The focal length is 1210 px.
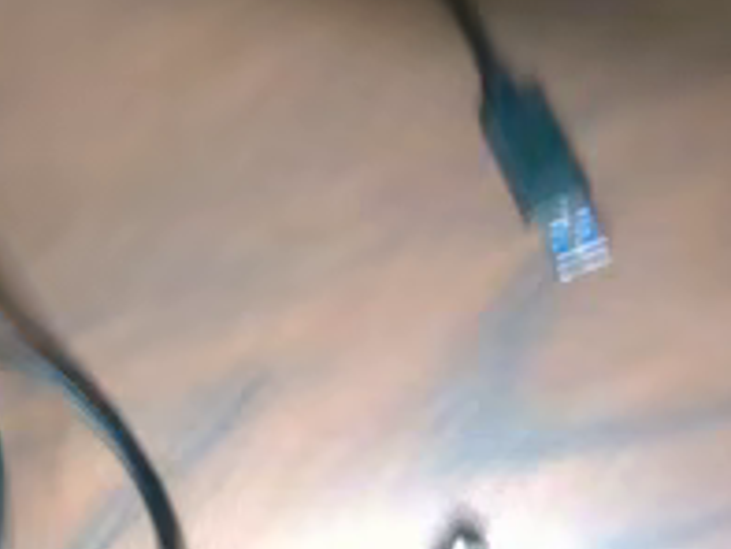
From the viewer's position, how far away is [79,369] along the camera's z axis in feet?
0.95

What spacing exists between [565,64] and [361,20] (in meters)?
0.05

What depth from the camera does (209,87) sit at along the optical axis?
0.944ft

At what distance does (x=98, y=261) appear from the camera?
290mm

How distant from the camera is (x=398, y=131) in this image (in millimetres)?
285

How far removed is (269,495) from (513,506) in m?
0.06

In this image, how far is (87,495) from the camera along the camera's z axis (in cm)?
29.0

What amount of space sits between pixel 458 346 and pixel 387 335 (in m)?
0.02

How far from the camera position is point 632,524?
11.04 inches

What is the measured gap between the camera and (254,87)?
28.7cm

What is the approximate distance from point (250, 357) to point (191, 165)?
1.90 inches

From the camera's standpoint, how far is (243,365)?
0.942 ft

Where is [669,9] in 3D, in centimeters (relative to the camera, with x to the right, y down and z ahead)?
(6.4, -5.8, 28.0)

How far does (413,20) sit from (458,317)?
6.9 cm

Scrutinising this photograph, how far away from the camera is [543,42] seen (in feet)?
0.93

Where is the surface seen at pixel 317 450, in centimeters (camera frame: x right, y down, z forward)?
(-1.2, 4.1, 28.6)

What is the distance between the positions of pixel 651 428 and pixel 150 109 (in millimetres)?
135

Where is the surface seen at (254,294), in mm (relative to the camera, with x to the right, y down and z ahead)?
(-27, 5, 287)
